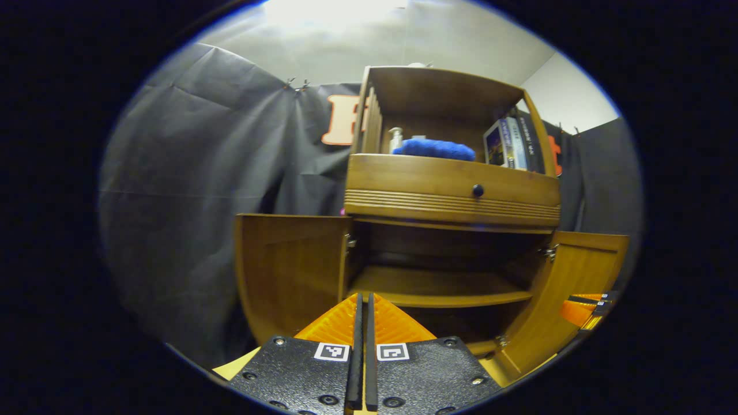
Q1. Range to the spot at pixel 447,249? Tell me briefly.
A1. 60.7 cm, roughly.

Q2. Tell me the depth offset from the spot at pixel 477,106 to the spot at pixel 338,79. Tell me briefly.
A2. By about 27.3 cm.

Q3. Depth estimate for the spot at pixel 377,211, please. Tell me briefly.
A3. Roughly 36.4 cm.

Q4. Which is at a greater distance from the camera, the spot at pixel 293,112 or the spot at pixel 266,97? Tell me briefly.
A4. Probably the spot at pixel 293,112.

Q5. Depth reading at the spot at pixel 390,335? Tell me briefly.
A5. It's 7.0 cm away.

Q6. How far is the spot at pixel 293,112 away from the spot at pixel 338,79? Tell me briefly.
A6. I get 35.4 cm.

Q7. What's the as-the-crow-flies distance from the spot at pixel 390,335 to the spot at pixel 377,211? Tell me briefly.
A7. About 30.1 cm, straight-line.

